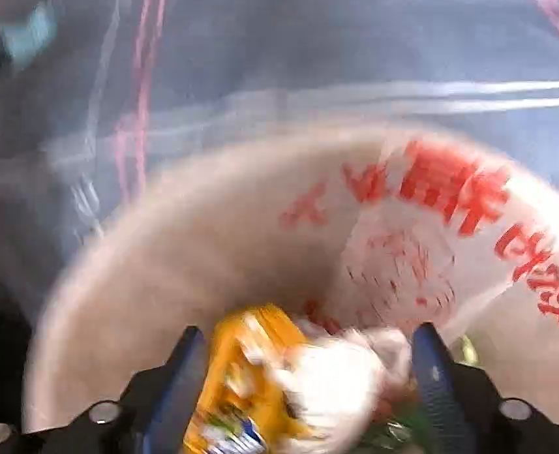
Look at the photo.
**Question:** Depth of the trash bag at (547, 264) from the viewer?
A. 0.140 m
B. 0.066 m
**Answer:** A

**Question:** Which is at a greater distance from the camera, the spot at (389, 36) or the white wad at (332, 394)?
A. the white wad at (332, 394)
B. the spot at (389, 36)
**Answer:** B

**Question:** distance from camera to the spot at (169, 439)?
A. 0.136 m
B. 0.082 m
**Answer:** B

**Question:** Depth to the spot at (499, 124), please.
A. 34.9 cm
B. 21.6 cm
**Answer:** B

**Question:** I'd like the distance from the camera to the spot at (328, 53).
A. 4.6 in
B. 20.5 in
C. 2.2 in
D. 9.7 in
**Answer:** D

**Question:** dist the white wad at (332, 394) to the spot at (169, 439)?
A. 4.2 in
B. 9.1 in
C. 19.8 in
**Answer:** A

